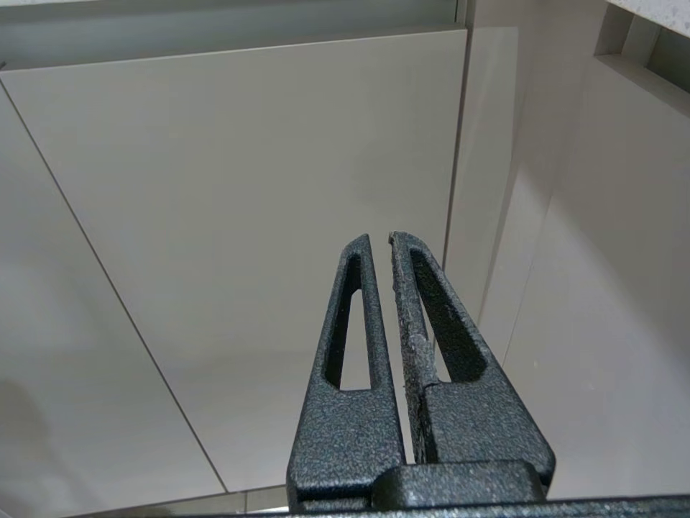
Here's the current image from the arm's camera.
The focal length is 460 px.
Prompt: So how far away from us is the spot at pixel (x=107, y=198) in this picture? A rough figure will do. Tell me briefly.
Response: 0.37 m, roughly.

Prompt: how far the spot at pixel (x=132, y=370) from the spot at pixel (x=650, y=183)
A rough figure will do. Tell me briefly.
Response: 0.51 m or so.

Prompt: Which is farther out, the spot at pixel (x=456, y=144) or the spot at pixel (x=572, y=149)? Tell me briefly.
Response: The spot at pixel (x=456, y=144).

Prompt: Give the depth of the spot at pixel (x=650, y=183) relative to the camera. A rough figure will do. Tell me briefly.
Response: 0.24 m from the camera.

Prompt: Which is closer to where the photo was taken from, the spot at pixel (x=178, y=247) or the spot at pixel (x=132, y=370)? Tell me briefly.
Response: Closer: the spot at pixel (x=178, y=247)

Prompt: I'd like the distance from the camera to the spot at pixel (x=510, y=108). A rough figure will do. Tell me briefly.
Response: 0.36 m from the camera.

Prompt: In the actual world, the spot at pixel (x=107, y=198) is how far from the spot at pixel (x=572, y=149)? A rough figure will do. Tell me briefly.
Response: 0.35 m

